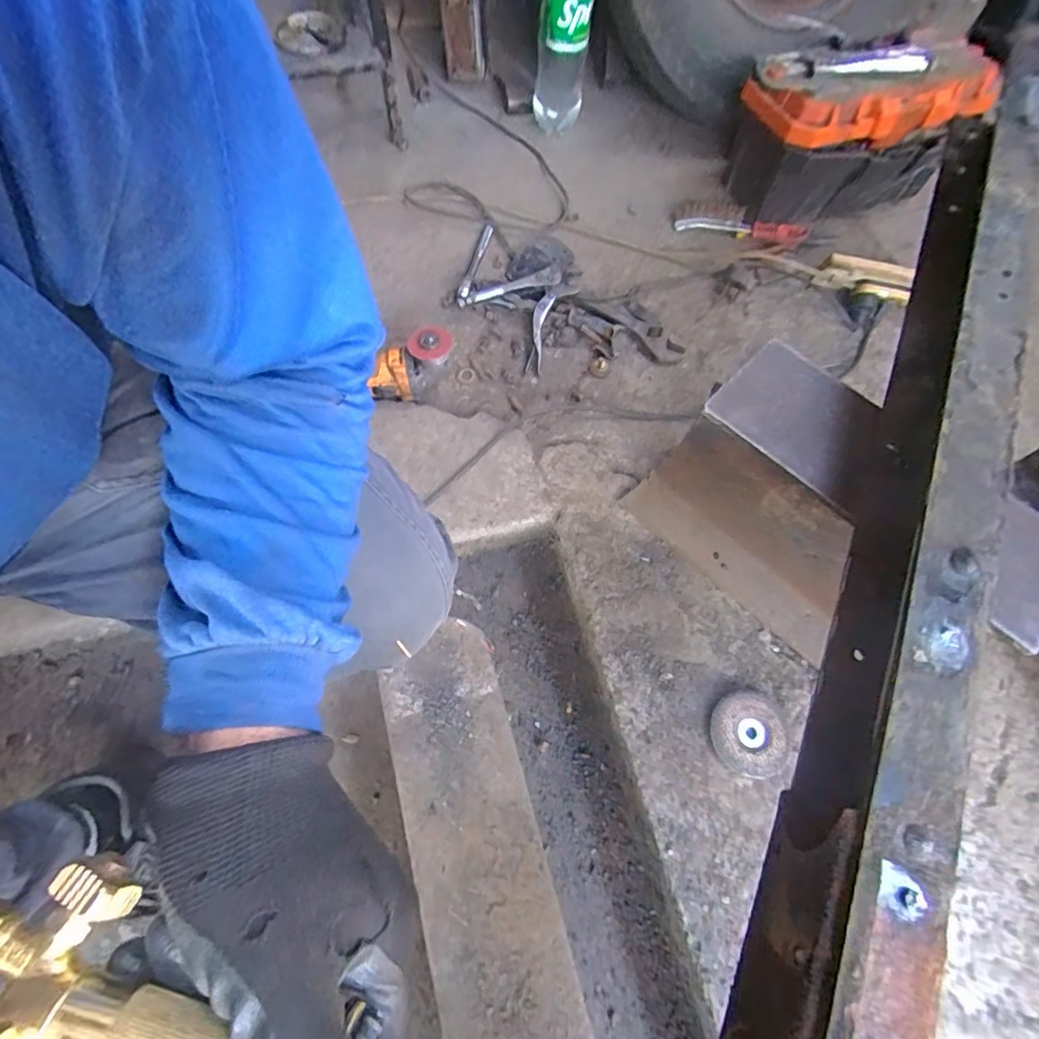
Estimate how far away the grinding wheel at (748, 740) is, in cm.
60.1
